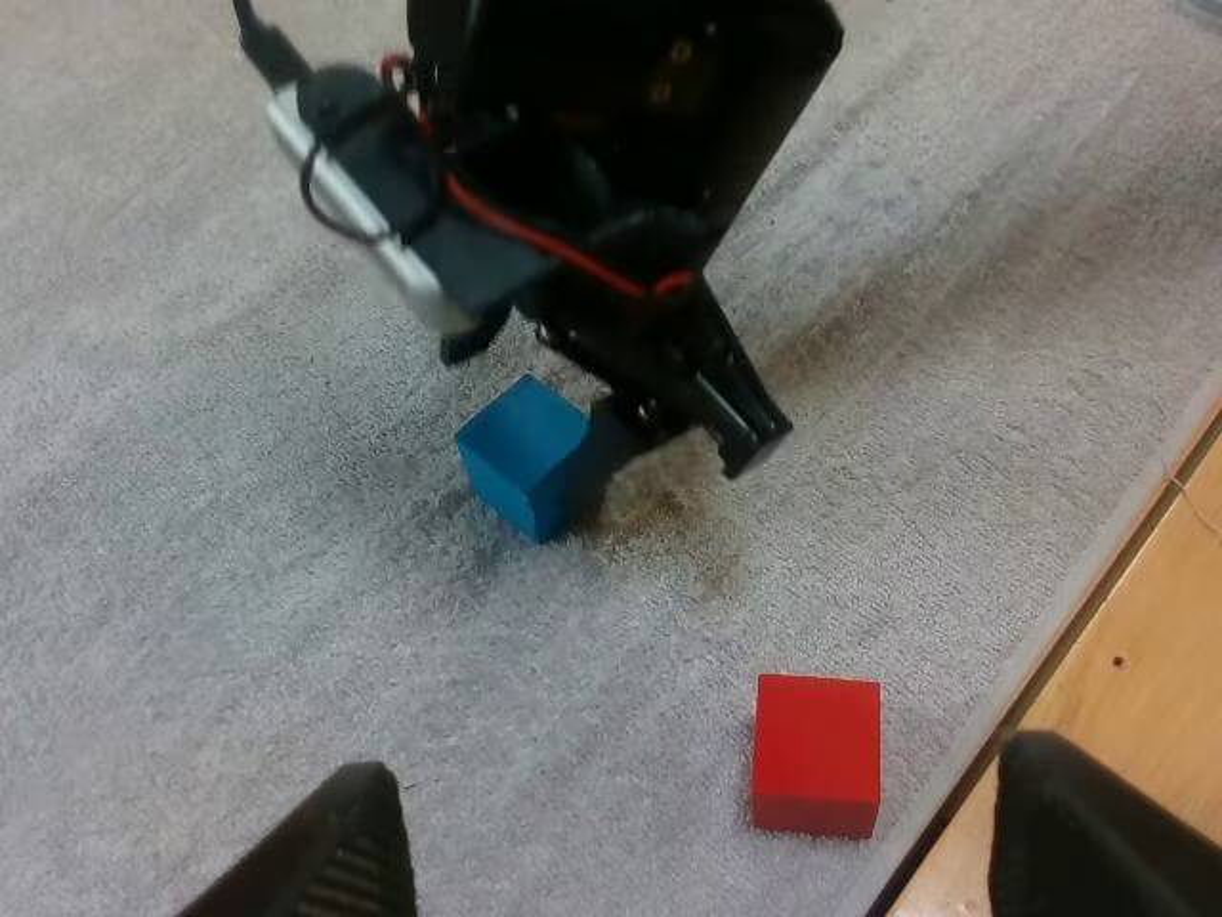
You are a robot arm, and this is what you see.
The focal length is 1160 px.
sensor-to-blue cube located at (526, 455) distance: 16.5 inches.
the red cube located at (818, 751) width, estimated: 1.4 inches.
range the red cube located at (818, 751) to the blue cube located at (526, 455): 6.0 inches.
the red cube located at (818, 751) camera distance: 13.1 inches.
